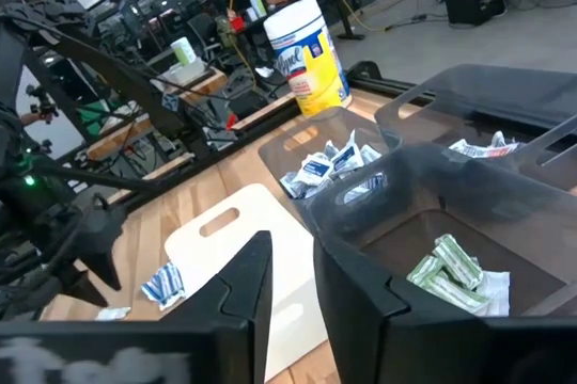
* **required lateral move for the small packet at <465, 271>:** Right.
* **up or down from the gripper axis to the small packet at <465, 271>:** Down.
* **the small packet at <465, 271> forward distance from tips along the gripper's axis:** 0.152 m.
